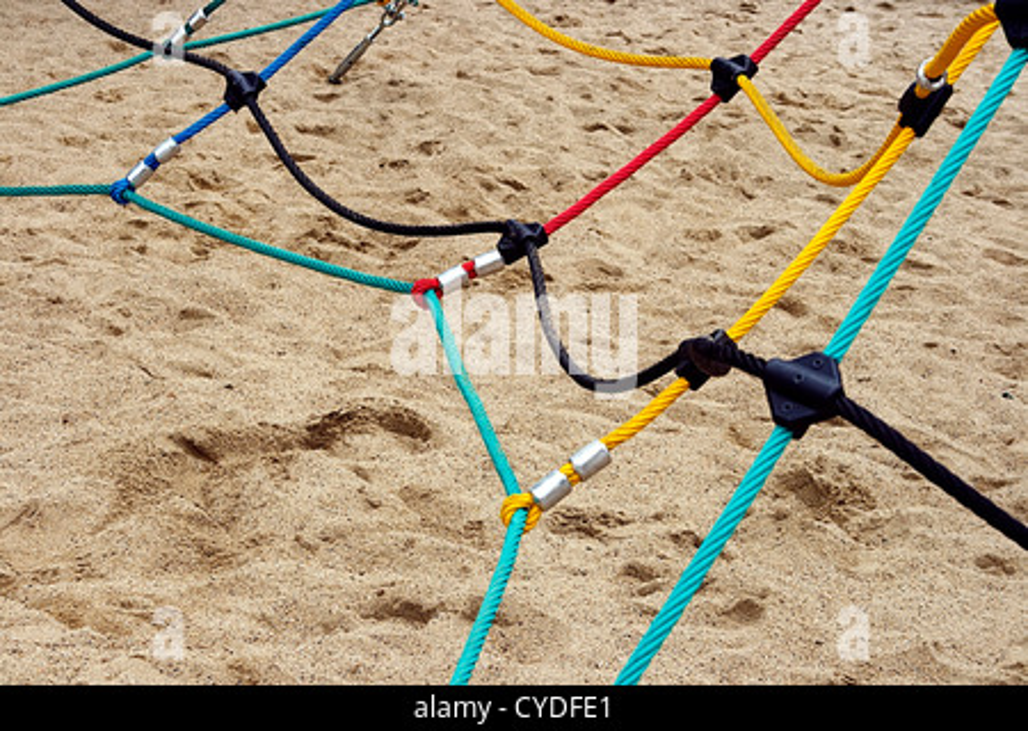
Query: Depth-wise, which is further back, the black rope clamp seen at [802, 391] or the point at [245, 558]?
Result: point at [245, 558]
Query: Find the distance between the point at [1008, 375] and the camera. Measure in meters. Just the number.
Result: 1.66
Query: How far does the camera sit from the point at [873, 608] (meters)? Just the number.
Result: 1.31
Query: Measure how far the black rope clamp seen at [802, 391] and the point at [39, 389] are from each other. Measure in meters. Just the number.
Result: 0.77
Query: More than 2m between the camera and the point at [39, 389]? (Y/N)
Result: N
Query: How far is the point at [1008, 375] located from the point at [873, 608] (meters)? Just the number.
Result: 0.46
